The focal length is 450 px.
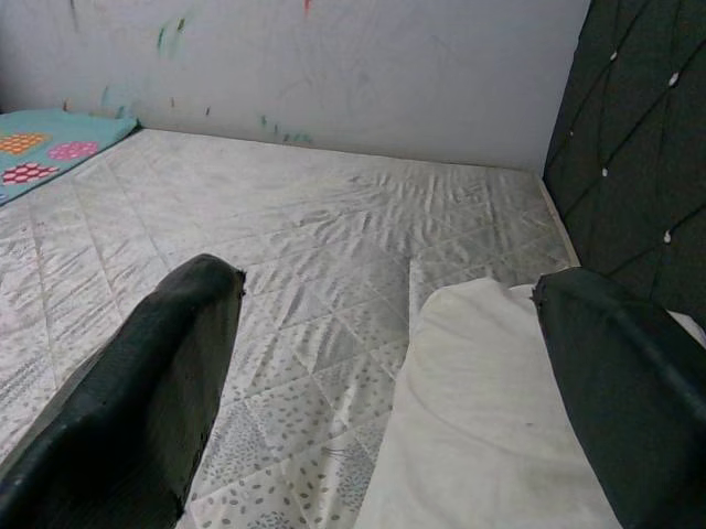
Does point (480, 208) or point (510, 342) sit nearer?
point (510, 342)

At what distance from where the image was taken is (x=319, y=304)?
2.327 feet

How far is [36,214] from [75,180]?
0.179m

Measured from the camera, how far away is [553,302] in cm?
9.6

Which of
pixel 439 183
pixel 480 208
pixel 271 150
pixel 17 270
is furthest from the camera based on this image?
pixel 271 150

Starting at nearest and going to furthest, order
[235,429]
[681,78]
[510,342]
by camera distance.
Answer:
[510,342] < [235,429] < [681,78]

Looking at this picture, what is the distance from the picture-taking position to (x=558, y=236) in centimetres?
90.7

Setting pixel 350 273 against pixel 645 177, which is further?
pixel 350 273

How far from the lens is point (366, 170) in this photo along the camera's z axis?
1168mm

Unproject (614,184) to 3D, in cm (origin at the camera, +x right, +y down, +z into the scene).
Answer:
(42.5, -12.8, 72.8)

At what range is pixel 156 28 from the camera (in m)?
1.285

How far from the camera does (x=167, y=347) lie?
0.211 ft

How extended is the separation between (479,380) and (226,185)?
32.48 inches

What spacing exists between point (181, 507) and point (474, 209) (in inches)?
38.61

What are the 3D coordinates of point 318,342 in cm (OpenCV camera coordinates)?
(-4.7, 11.1, 64.0)

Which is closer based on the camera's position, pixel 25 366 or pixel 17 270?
pixel 25 366

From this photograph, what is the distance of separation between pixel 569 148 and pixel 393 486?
0.877m

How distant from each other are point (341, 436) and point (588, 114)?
0.785 metres

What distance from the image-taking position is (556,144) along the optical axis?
1083 millimetres

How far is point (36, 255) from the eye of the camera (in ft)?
2.614

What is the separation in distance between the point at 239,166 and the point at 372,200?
1.240ft

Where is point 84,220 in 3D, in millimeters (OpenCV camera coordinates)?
(-535, -86, 906)

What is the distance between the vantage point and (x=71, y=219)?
910 mm
